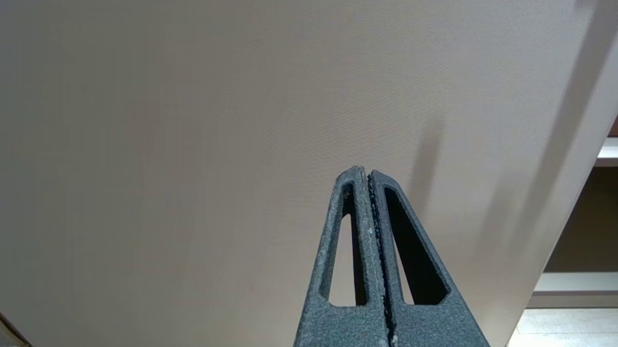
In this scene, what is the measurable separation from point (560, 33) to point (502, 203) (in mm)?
235

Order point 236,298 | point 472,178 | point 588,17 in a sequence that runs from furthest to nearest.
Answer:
point 236,298
point 472,178
point 588,17

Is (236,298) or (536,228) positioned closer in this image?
(536,228)

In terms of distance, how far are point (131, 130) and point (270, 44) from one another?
7.77 inches

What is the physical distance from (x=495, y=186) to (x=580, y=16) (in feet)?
0.733

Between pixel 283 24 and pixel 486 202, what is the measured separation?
0.360m

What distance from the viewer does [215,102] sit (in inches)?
18.77

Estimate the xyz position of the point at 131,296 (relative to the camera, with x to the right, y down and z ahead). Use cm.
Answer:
(-29.3, 20.4, 68.8)

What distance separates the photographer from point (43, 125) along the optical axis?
49.8cm

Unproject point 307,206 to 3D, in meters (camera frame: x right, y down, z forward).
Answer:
(-0.003, 0.046, 0.569)

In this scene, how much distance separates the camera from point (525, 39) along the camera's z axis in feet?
1.415

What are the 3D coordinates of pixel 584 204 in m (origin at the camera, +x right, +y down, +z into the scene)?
(0.708, 0.078, 1.026)

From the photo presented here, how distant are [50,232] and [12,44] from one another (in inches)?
10.91

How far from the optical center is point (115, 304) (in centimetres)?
70.3

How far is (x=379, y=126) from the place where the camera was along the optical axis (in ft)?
1.622

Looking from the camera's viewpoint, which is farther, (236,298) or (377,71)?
(236,298)

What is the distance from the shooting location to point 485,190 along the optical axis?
0.553 meters

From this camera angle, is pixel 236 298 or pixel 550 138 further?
pixel 236 298

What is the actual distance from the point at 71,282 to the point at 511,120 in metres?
0.689

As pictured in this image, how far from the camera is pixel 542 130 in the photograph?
0.496 metres

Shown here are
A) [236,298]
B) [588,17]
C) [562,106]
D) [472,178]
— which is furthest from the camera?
[236,298]

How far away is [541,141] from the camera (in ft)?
1.658

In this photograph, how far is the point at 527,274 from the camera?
0.661 m
